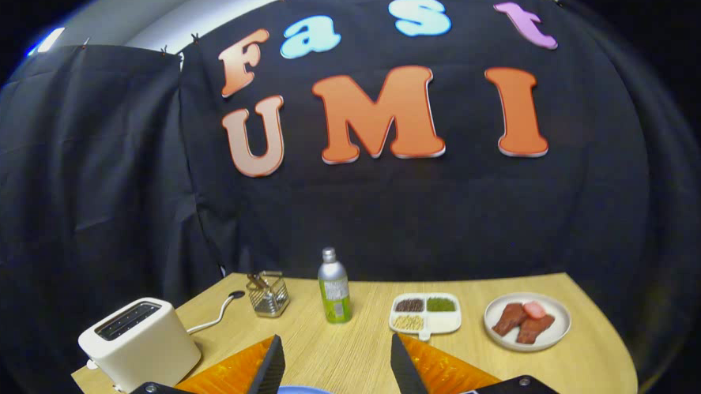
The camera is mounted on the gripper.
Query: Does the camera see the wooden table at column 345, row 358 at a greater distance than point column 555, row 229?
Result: nope
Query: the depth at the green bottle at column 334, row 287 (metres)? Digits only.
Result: 0.511
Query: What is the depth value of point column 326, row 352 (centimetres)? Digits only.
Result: 41.8
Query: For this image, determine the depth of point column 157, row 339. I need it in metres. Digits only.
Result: 0.279
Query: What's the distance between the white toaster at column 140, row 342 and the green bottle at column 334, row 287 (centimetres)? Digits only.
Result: 40.8
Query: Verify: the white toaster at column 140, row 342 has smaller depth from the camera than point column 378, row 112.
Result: yep
